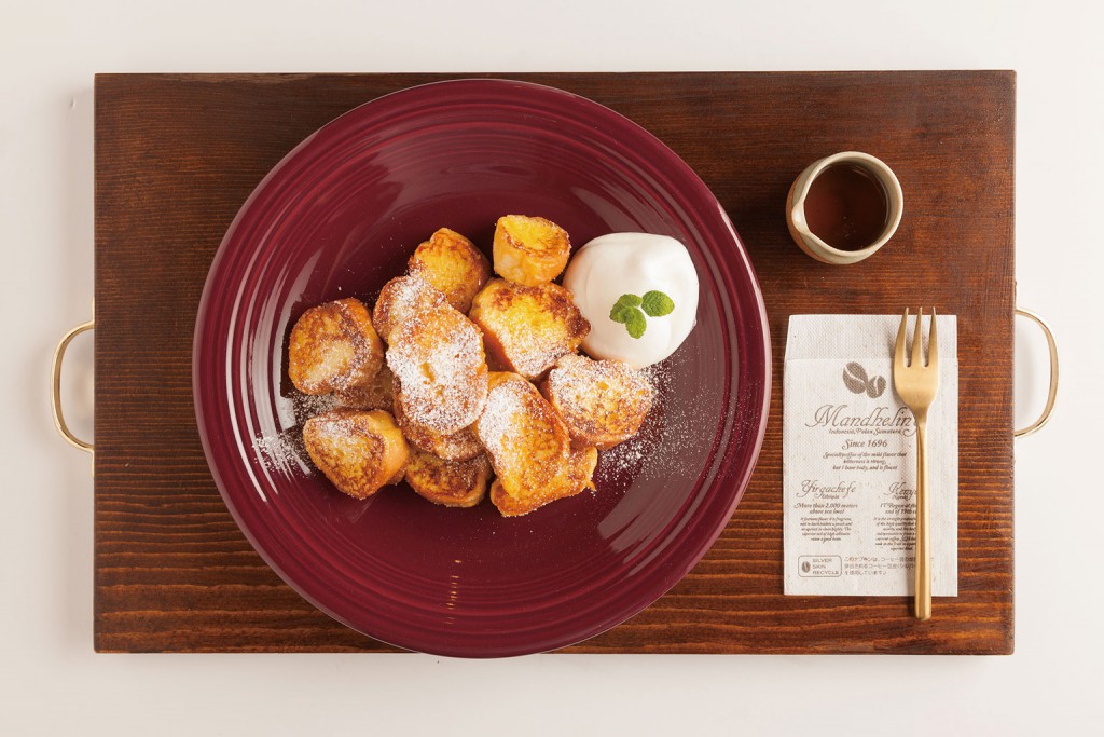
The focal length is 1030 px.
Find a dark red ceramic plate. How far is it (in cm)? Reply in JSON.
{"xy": [370, 243], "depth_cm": 46.8}
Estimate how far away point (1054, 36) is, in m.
0.530
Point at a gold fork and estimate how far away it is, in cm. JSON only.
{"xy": [920, 403], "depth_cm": 49.3}
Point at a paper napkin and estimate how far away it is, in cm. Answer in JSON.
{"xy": [865, 461], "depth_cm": 49.8}
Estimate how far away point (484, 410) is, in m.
0.441
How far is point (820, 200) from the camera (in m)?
0.486
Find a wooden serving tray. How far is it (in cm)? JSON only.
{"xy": [737, 158], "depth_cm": 49.4}
